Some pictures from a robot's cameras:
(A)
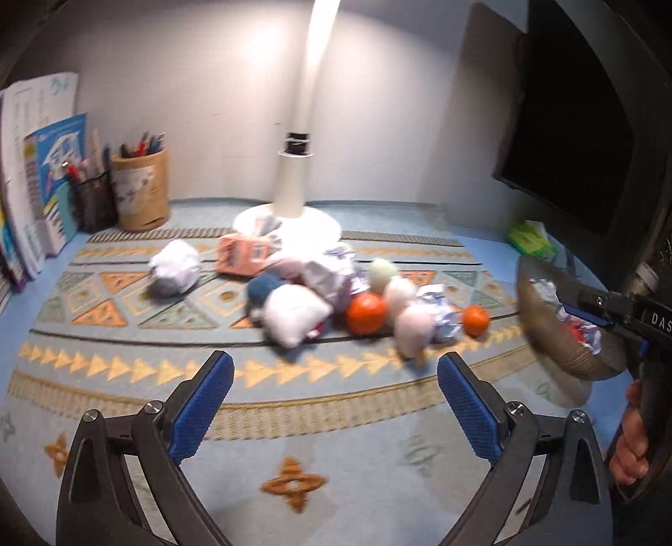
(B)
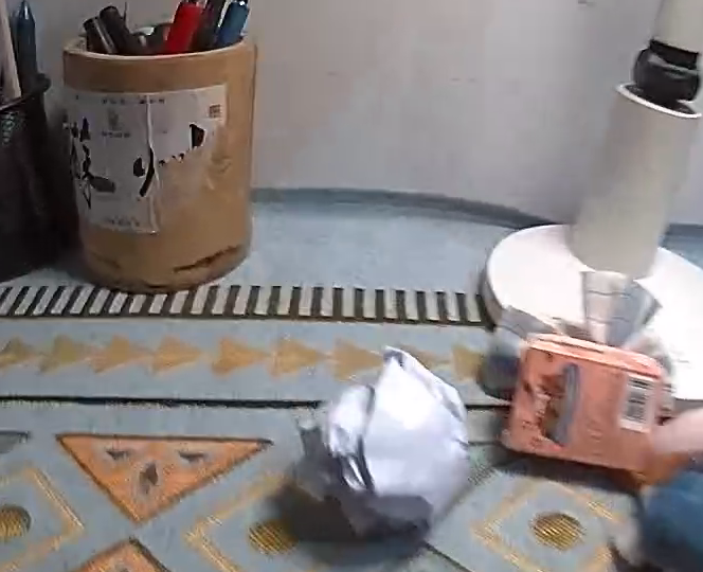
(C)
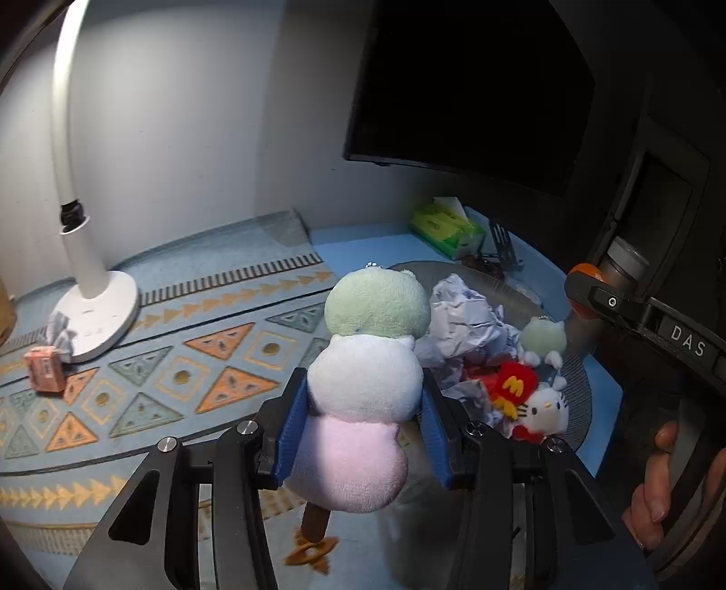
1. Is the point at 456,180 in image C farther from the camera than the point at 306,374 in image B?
yes
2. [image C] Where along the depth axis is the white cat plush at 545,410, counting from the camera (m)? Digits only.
0.194
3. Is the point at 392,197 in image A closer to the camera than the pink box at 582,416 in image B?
no
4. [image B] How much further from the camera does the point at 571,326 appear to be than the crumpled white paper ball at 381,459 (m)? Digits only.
0.102
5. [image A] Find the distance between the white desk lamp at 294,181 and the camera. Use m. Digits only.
0.356
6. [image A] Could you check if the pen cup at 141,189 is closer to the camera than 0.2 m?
no
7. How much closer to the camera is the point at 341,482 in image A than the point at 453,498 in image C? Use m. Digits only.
0.048
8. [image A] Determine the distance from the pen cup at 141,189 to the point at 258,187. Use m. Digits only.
0.206
